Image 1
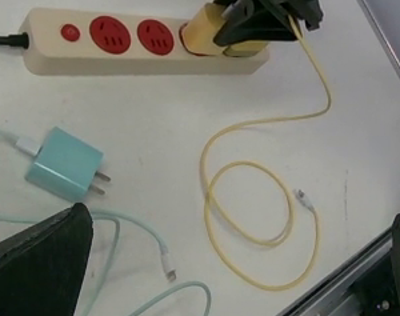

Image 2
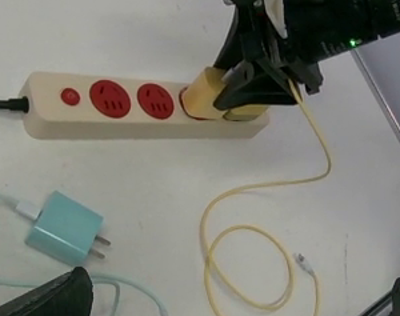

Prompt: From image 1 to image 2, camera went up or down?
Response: up

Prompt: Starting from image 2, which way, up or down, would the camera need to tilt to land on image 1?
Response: down

